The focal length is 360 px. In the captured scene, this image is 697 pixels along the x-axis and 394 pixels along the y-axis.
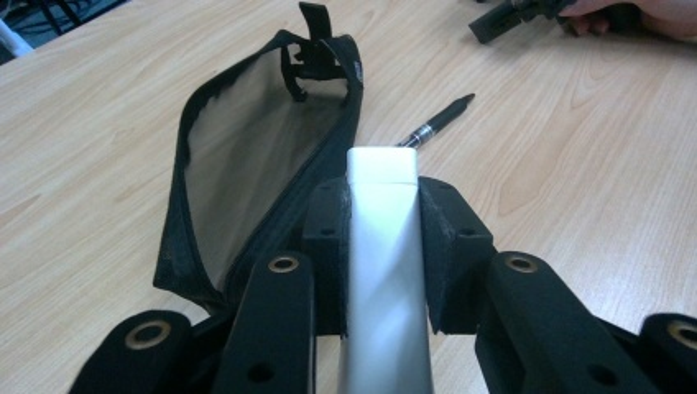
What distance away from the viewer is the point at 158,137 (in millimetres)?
296

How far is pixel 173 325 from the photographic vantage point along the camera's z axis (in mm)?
60

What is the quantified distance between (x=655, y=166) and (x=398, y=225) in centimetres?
26.4

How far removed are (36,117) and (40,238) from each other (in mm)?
138

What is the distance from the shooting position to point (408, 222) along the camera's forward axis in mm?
97

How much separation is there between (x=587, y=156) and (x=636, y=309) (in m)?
0.113

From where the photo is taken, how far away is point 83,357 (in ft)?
0.668

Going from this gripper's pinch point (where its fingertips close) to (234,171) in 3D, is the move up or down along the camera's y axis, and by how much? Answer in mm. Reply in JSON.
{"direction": "up", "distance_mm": 27}

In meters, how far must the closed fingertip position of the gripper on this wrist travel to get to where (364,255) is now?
0.022

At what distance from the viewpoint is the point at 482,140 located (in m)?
0.276

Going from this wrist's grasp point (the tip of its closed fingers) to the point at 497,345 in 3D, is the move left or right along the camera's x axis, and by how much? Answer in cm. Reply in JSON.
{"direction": "right", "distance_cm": 1.9}

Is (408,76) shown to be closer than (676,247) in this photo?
No

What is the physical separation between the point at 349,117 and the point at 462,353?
0.144 m

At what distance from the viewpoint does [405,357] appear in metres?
0.084

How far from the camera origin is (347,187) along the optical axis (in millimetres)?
103

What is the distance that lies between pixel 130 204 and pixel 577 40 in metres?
0.418

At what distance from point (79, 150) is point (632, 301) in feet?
1.344

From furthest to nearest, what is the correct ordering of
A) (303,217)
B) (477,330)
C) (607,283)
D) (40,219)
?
(40,219), (607,283), (303,217), (477,330)

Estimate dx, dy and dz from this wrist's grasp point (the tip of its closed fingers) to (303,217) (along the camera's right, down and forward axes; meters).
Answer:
(-0.031, 0.002, 0.054)

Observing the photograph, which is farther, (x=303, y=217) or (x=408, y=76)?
(x=408, y=76)

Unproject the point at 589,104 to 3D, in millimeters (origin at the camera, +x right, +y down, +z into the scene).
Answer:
(199, -77, 292)

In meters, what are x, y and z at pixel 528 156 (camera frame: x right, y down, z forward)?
(0.135, -0.031, 0.266)

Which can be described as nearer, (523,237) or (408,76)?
(523,237)

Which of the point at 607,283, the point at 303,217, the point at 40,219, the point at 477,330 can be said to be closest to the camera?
the point at 477,330

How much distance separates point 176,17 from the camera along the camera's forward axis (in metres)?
0.397

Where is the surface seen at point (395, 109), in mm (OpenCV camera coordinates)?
(39, -74, 300)

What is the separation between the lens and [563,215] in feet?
0.782
